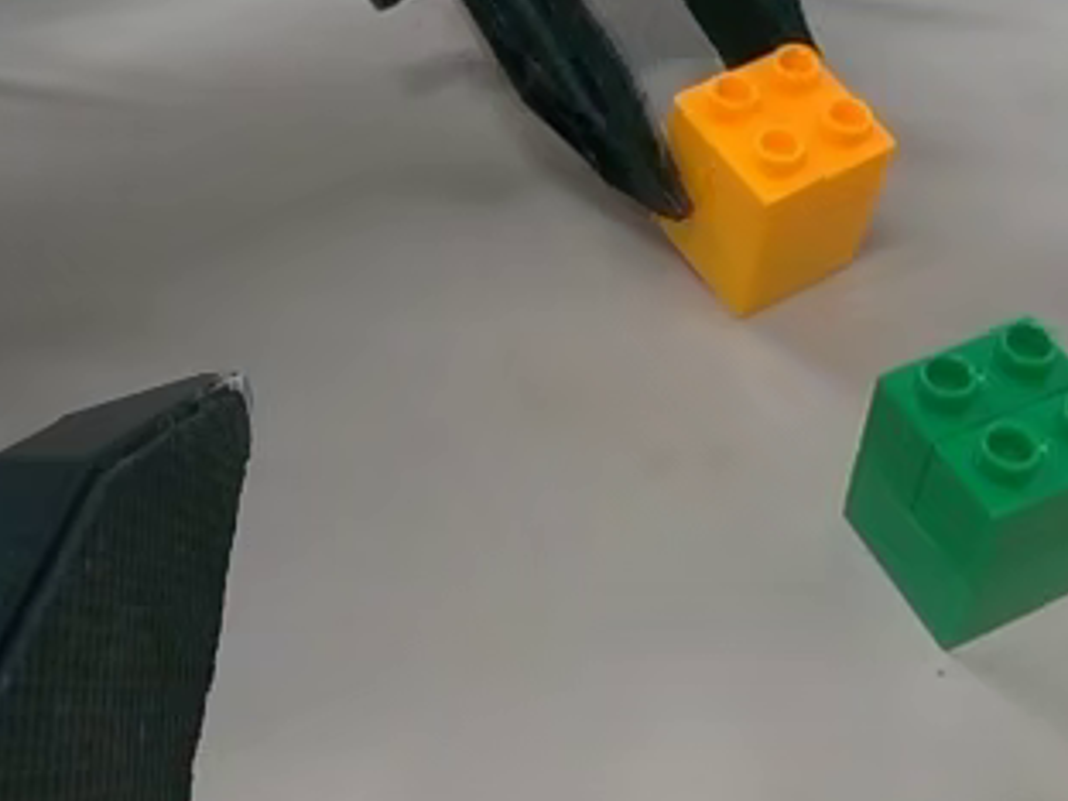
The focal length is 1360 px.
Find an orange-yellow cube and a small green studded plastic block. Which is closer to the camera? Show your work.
Orange-yellow cube: pixel (778, 148), depth ≈ 24.5 cm
Small green studded plastic block: pixel (997, 474), depth ≈ 19.0 cm
Depths: 19.0 < 24.5
Closer to the camera: small green studded plastic block
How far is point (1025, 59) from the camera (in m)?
0.324
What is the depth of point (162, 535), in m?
0.083
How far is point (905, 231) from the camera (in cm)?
28.0
